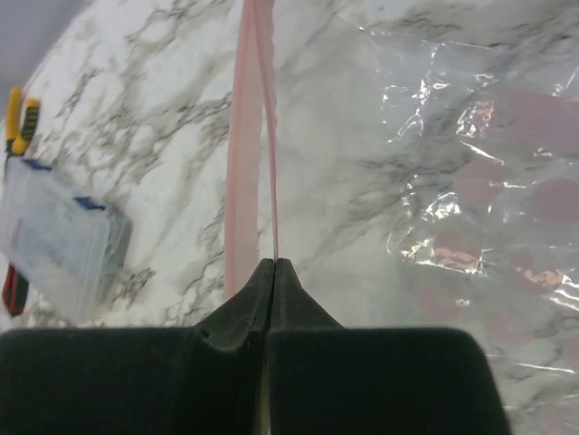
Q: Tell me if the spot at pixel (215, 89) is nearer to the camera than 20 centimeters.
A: no
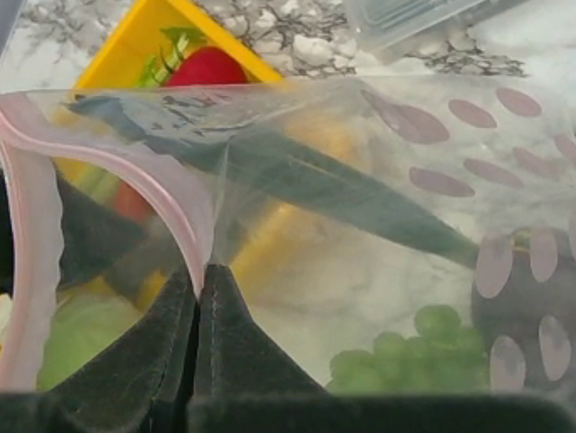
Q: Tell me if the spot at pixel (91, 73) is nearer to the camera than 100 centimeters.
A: yes
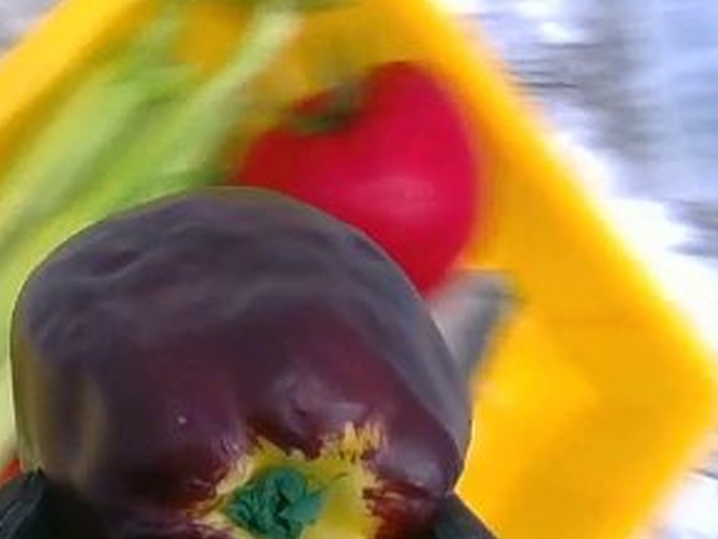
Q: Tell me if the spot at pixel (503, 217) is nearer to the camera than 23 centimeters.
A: no
